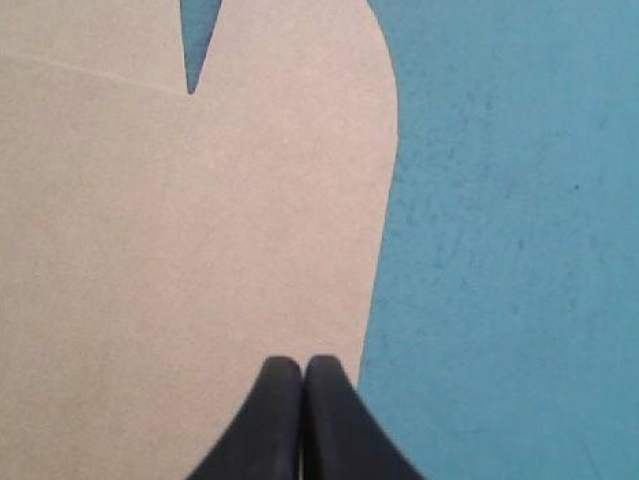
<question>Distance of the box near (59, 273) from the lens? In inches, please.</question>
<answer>About 11.2 in.</answer>
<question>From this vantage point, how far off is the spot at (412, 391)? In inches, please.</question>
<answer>About 11.9 in.</answer>
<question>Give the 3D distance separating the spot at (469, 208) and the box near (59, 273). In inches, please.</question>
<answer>About 7.5 in.</answer>
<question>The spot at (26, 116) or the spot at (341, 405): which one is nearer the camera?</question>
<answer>The spot at (341, 405).</answer>
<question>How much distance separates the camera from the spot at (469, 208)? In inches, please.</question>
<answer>About 13.0 in.</answer>
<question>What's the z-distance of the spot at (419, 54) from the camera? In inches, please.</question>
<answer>About 13.6 in.</answer>
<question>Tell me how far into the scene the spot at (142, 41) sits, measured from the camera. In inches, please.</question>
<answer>About 12.6 in.</answer>
